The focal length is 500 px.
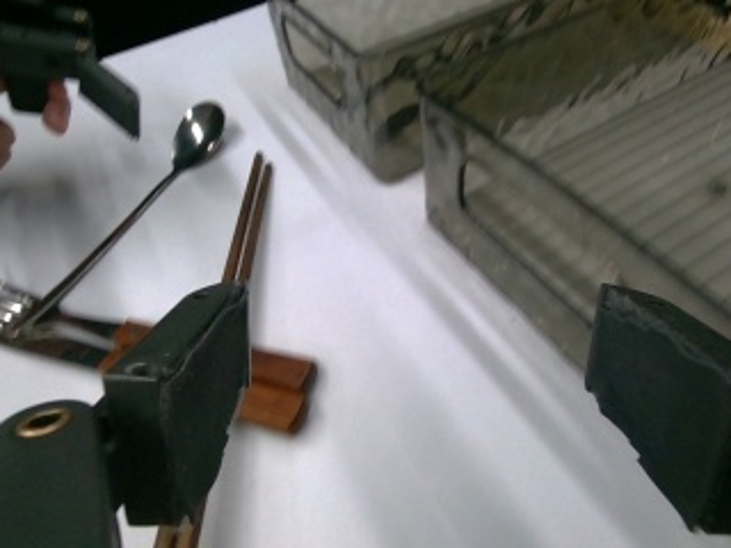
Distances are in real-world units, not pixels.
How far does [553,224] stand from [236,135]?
9.44 inches

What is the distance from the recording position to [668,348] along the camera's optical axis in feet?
0.245

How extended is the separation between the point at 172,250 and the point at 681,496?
0.256m

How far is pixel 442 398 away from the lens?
0.196 metres

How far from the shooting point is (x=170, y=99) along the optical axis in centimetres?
37.9

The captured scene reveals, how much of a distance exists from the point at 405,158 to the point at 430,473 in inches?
6.53

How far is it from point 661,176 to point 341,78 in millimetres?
174

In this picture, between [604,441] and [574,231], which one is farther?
[604,441]

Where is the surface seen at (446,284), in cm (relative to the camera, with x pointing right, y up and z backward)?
(3.8, -0.5, -23.2)

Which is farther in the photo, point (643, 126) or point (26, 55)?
point (643, 126)

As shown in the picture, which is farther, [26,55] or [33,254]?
[33,254]

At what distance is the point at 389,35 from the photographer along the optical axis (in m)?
0.234

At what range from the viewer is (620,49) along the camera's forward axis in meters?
0.257

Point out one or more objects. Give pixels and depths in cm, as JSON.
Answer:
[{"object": "spoon", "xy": [195, 135], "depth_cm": 31.0}]

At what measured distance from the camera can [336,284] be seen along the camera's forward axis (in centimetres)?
24.1

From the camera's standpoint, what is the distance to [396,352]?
21.2 centimetres

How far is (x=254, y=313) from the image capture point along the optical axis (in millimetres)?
238

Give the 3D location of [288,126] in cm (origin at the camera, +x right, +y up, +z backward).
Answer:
(-5.1, 9.9, -33.3)
